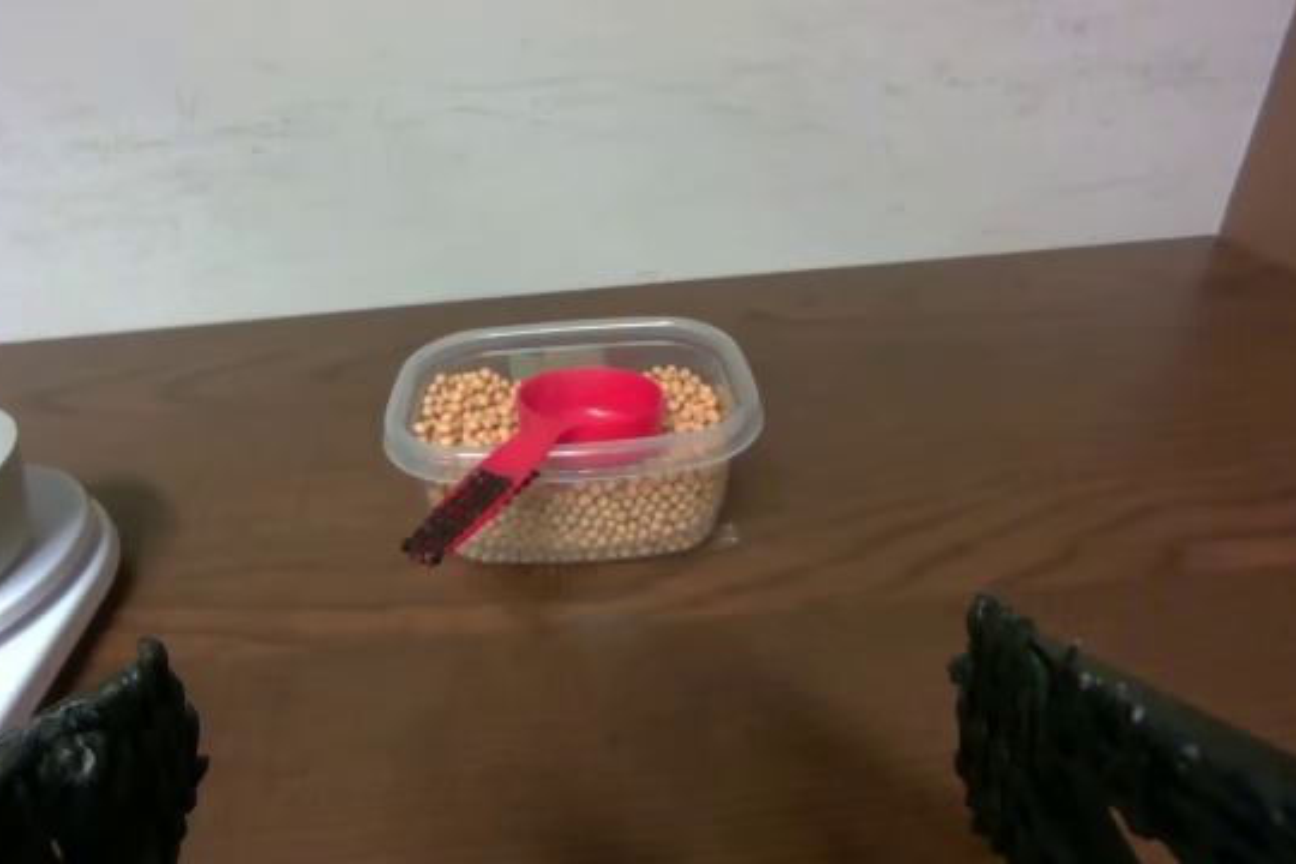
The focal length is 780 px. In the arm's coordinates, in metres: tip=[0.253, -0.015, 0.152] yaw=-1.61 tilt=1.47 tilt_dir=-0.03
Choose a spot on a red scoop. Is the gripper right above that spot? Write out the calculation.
Red scoop: at (594, 404)
Where the gripper would land: below the image
Offset right in the image ≈ 0.012 m
Offset up in the image ≈ 0.241 m
Image right, in the arm's axes = (cos(yaw), sin(yaw)) = (cos(-1.61), sin(-1.61)) = (-0.039, -0.999)
Image up, in the arm's axes = (-sin(yaw), cos(yaw)) = (0.999, -0.039)
Move = offset right × image right + offset up × image up = 0.012 × (-0.039, -0.999) + 0.241 × (0.999, -0.039) = (0.240, -0.021) m
Target = tip + move = (0.253, -0.015) + (0.240, -0.021) = (0.493, -0.036) m
Distance to move = √(0.240² + (-0.021)²) = 0.241 m
Lined up (within 0.02 m)? 0.241 ≥ 0.02, so no
